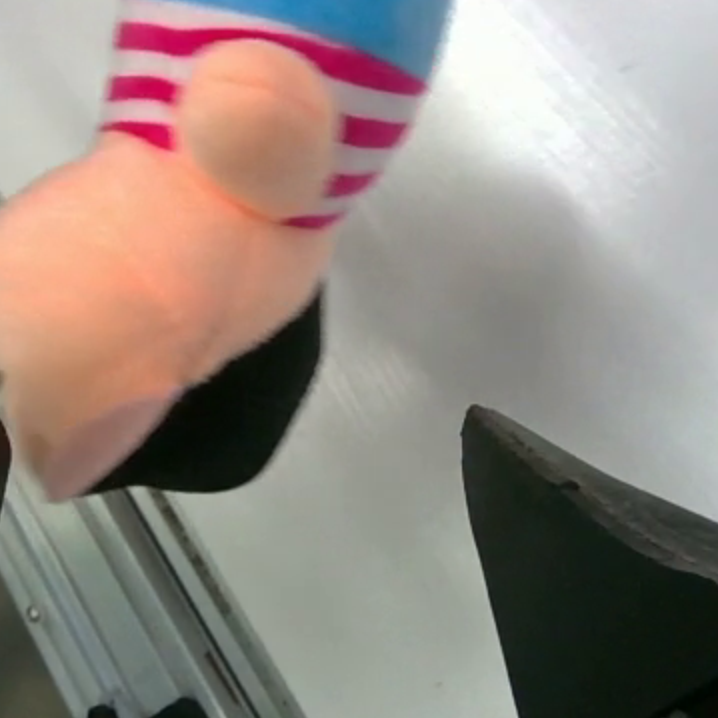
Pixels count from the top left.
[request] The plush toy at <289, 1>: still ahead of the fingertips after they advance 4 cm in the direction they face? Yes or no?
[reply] yes
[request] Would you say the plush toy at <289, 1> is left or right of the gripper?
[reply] right
